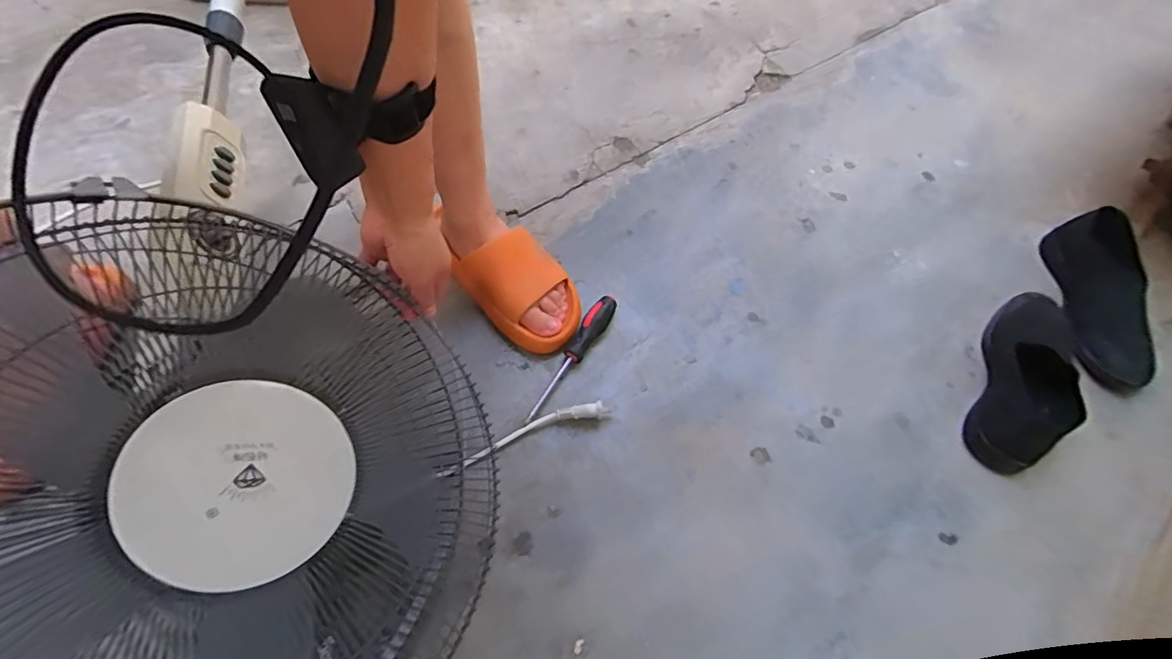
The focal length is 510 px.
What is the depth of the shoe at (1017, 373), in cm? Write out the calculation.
Opposite edges: (1043, 294), (1004, 475)
Physical span parallel to the image plane ≈ 22.4 cm
Span in pixels = sqrt((1043 - 1004)^2 + (475 - 294)^2) = 185 px
Depth = focal length * physical span / span in pixels = 510 * 22.4 / 185 = 61.8 cm
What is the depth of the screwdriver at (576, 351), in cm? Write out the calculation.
Opposite edges: (616, 305), (524, 421)
Physical span parallel to the image plane ≈ 17.4 cm
Span in pixels = sqrt((616 - 524)^2 + (421 - 305)^2) = 148 px
Depth = focal length * physical span / span in pixels = 510 * 17.4 / 148 = 60.0 cm
